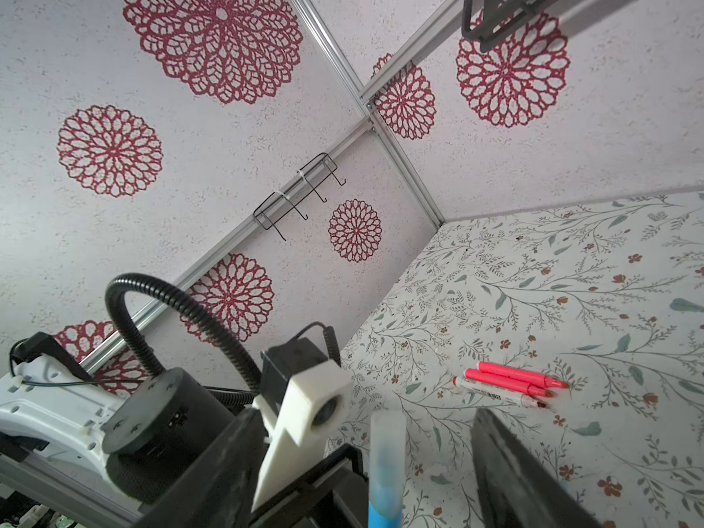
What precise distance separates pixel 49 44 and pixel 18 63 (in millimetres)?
59

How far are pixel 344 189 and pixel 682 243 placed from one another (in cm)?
67.7

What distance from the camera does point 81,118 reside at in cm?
59.6

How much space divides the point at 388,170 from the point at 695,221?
665 mm

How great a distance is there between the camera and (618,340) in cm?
34.2

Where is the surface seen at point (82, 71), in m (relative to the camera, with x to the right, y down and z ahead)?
(-0.522, -0.352, 0.594)

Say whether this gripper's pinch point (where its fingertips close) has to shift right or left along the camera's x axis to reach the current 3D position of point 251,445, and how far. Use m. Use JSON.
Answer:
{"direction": "left", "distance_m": 0.032}

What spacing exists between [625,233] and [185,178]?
0.843 m

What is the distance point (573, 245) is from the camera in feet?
1.609

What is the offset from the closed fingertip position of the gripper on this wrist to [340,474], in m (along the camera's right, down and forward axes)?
(-0.011, 0.076, 0.093)

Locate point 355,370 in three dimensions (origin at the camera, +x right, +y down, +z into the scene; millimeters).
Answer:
(10, 219, 655)

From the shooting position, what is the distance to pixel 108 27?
60.6 centimetres

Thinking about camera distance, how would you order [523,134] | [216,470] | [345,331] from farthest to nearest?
1. [345,331]
2. [523,134]
3. [216,470]

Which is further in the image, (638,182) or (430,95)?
(430,95)

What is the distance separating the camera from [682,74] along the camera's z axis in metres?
0.376

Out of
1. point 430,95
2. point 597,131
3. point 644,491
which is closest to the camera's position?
point 644,491

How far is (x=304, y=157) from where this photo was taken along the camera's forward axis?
0.784m

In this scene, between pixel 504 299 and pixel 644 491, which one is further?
pixel 504 299

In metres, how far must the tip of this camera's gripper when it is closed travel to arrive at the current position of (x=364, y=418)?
0.488

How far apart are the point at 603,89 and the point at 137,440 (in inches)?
27.39

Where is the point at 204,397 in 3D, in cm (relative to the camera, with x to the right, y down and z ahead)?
(-10.5, 8.9, 21.9)

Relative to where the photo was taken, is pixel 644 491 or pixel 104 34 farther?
pixel 104 34

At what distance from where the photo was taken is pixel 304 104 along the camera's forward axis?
0.778 m

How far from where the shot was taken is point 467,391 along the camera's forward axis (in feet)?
1.420

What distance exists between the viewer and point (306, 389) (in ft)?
0.490

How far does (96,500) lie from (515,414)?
775 millimetres

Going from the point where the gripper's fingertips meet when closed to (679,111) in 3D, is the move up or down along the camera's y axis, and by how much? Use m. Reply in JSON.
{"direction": "up", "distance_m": 0.258}
